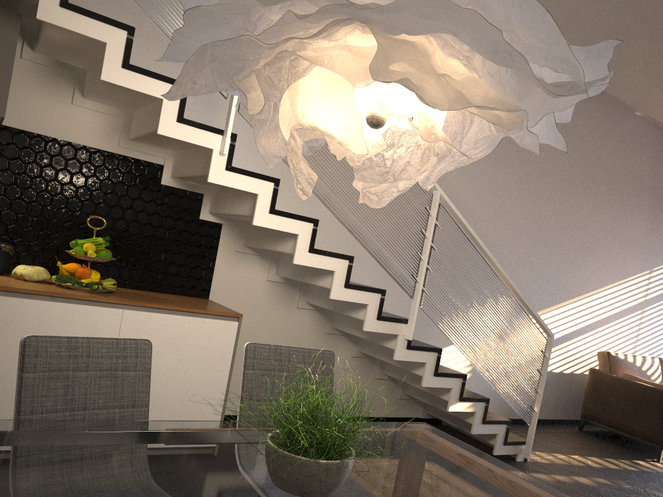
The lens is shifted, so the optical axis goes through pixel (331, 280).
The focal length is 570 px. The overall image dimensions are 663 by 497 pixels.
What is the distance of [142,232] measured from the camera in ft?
12.1

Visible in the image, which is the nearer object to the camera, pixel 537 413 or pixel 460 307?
pixel 460 307

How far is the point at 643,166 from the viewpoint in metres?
6.57

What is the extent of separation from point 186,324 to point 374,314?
1169mm

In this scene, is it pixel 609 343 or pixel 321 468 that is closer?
pixel 321 468

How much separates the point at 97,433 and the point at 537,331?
3647 mm

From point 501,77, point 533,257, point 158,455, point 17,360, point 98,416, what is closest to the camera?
point 501,77

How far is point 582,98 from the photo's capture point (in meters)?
1.35

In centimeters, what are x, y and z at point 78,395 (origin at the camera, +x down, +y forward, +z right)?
(36, 181, -80)

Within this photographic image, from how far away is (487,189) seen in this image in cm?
530

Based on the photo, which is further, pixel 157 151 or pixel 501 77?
pixel 157 151

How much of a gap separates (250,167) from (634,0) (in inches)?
112

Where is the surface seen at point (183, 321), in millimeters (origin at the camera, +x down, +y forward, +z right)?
(237, 3292, -849)

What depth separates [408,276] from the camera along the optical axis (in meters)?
3.70

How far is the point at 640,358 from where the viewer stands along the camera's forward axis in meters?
6.42

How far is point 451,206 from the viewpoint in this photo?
3797 millimetres

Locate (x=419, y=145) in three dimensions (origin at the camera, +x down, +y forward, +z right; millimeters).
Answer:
(-375, 1596, 244)

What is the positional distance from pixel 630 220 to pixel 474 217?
8.16 feet

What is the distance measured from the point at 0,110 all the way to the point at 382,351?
116 inches

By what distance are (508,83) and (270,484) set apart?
3.69 ft

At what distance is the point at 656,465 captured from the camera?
5343 mm

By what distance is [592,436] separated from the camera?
6060 millimetres

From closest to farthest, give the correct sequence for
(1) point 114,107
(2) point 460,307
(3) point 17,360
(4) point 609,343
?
(3) point 17,360, (1) point 114,107, (2) point 460,307, (4) point 609,343
